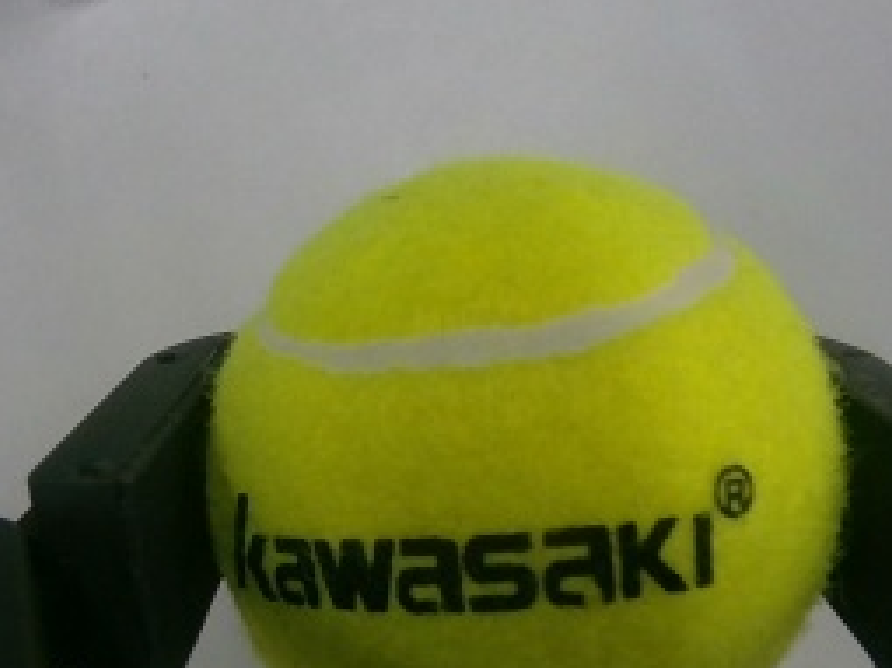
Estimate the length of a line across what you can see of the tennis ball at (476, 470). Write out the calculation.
Actual span ≈ 6.6 cm
Edges: (208, 470), (841, 470)
Span in the image = 841 - 208 = 633 px
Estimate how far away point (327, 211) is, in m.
0.168
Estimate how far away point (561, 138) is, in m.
0.164
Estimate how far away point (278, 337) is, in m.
0.078
